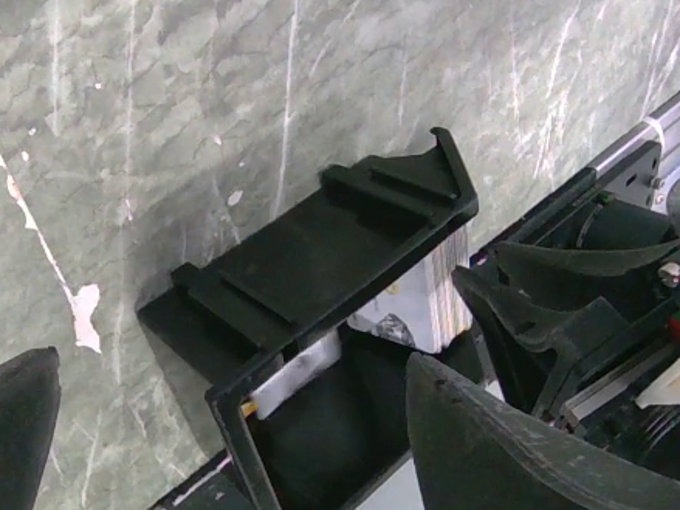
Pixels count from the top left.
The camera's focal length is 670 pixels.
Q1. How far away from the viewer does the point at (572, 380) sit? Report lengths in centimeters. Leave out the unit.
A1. 21.2

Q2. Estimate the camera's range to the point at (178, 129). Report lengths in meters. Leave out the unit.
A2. 0.265

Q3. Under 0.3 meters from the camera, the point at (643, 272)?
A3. Yes.

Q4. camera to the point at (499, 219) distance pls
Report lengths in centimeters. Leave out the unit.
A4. 46.2

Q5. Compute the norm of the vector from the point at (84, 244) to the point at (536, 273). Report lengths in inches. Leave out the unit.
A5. 7.4

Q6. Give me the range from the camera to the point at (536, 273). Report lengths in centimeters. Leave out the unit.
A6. 29.7

